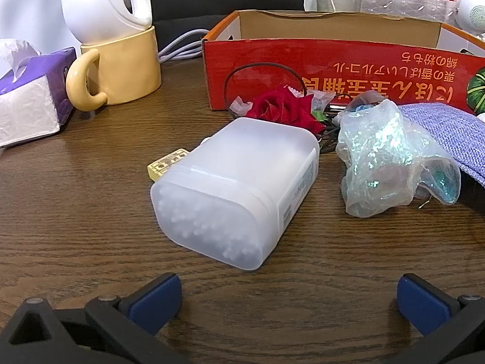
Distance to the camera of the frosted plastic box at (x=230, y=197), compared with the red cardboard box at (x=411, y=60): closer.
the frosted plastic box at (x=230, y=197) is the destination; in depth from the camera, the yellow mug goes closer
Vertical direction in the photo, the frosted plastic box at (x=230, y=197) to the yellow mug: up.
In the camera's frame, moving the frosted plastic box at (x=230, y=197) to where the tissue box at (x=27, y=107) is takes 24.3cm left, 9.0cm up and 11.4cm forward.
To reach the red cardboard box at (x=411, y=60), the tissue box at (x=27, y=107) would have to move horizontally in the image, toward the right.
